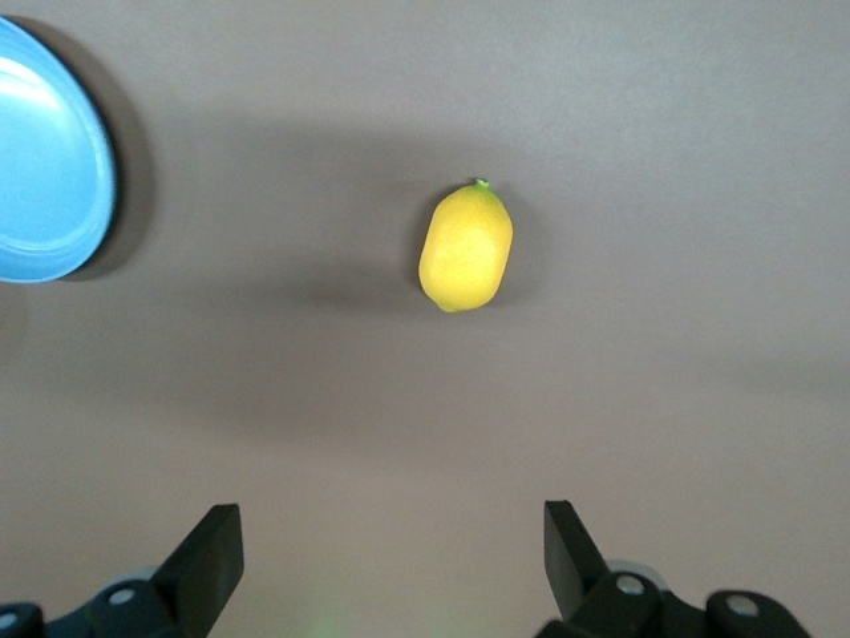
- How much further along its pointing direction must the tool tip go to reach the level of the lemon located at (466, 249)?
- 17.6 centimeters.
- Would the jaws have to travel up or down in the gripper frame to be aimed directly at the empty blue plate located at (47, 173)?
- Up.
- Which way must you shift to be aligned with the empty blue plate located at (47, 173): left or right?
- Left.
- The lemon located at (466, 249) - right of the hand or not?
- Yes.
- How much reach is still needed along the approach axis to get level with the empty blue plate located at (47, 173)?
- 25.6 centimeters.
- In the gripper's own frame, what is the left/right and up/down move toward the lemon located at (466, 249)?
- 3.7 centimeters right, 8.6 centimeters up.
